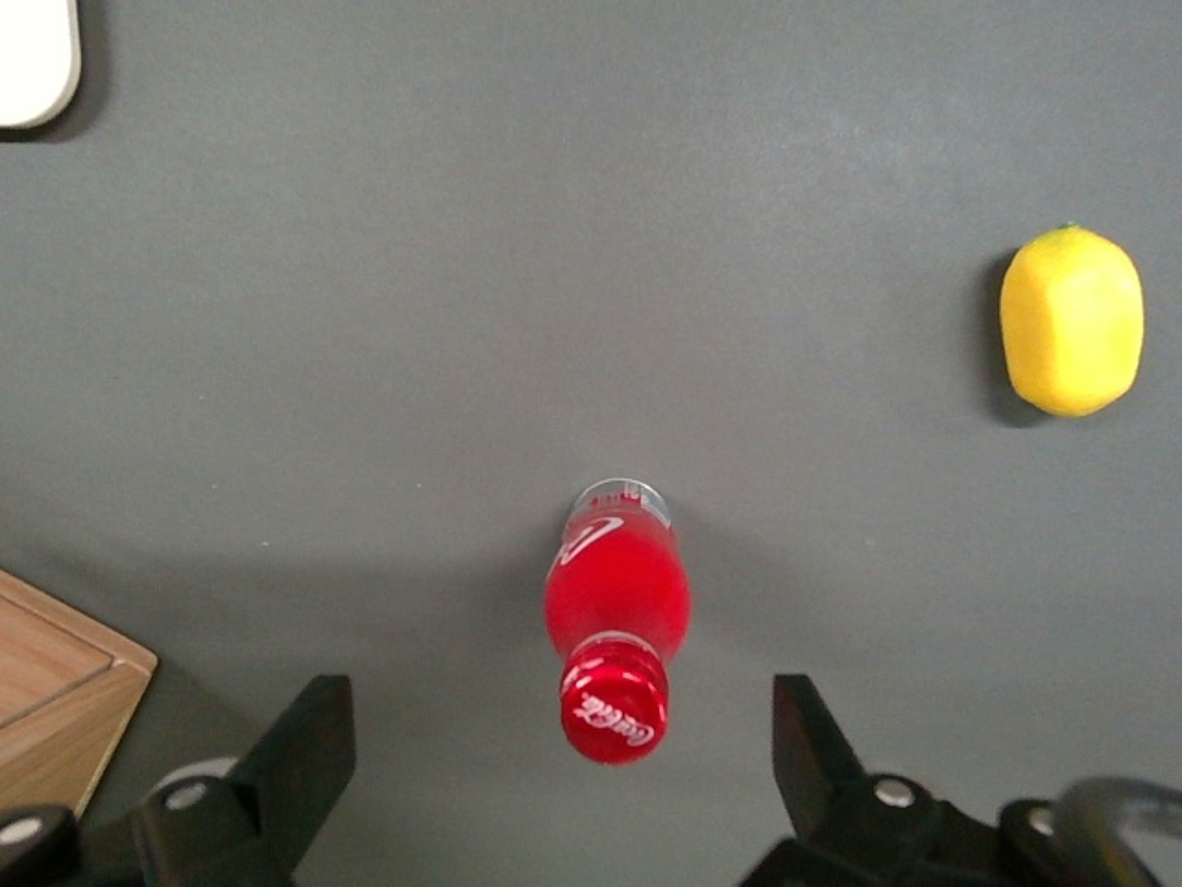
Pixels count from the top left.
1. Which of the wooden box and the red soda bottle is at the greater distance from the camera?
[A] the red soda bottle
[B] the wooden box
[B]
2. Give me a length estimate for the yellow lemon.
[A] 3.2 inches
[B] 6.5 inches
[A]
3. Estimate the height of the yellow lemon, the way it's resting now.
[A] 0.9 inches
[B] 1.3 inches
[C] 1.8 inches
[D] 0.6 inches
[C]
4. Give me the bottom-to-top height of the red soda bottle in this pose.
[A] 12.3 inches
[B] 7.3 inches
[B]
